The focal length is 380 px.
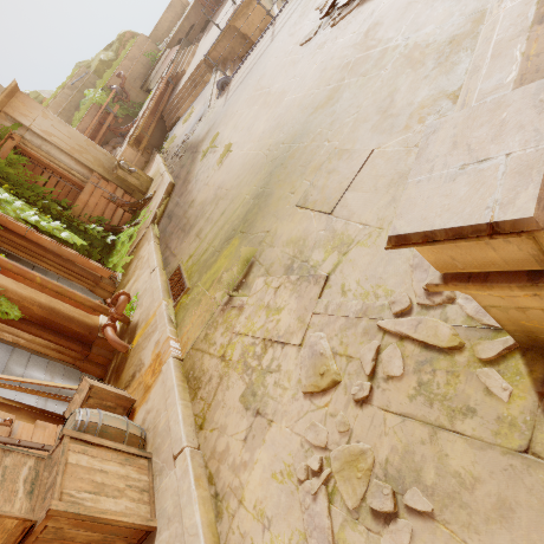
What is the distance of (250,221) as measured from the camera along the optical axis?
564 cm

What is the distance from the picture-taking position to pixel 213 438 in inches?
144

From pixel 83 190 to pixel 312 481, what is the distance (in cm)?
1126

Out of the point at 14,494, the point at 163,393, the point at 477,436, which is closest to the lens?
the point at 477,436

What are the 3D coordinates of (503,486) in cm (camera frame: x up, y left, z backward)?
(-105, -112, -183)

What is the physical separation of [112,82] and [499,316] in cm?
2246

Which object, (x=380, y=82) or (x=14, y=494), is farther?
(x=380, y=82)

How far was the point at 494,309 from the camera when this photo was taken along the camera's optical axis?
1.82 m

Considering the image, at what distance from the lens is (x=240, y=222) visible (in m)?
5.88

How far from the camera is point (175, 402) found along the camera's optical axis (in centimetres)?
417

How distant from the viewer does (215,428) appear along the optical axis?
3714 mm

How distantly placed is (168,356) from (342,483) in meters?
3.15

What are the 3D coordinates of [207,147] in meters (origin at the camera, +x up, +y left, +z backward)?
(3.14, 1.66, -9.75)

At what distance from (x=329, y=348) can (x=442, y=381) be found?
986 mm

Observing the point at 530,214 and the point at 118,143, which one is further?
the point at 118,143

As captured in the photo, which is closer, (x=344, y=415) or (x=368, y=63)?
(x=344, y=415)

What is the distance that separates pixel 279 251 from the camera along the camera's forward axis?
15.0 ft

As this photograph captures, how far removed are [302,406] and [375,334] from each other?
836 mm

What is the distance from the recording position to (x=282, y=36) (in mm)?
9848

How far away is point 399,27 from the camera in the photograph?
5192mm

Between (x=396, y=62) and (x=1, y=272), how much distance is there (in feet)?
23.0

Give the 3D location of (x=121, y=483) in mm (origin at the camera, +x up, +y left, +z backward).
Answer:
(-2045, 1461, -3500)

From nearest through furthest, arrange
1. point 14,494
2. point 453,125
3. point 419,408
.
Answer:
1. point 453,125
2. point 419,408
3. point 14,494
